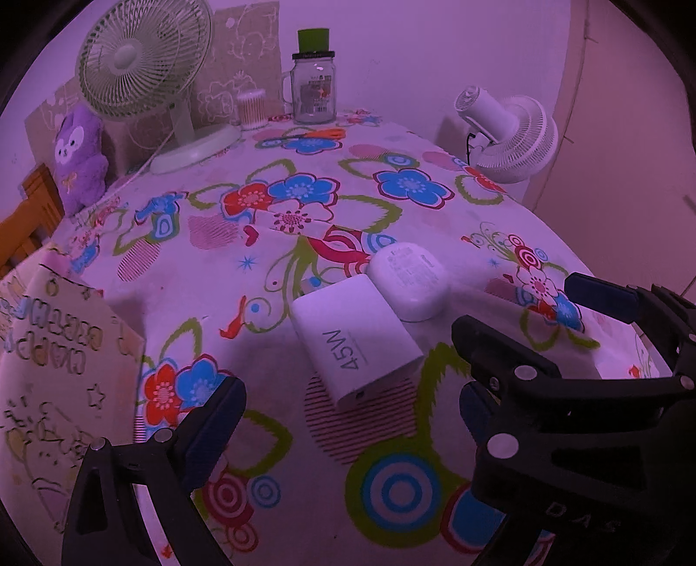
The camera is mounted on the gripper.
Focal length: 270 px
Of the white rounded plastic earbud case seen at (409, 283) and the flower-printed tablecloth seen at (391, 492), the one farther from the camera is the white rounded plastic earbud case.
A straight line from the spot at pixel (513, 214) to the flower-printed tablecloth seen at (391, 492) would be 10.7 inches long.
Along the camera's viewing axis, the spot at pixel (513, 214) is 9.2 inches out.
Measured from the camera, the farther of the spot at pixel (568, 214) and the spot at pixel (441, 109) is the spot at pixel (568, 214).
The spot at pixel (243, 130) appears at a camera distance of 15.5 inches.
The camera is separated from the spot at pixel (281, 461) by 4.3 inches.
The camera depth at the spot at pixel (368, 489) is 4.0 inches.
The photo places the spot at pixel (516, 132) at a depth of 18.4 inches.
